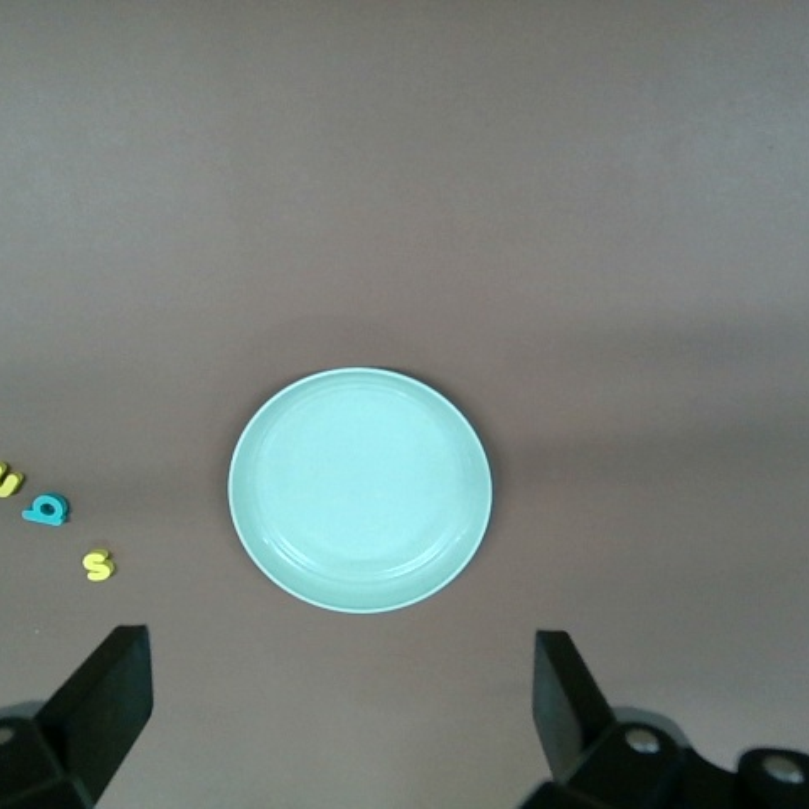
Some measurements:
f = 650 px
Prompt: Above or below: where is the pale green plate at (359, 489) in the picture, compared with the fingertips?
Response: above

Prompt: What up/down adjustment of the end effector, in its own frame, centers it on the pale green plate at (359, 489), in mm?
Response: down 46 millimeters

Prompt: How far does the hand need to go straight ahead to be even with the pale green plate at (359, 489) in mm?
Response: approx. 350 millimeters

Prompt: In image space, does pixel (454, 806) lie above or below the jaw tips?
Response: below

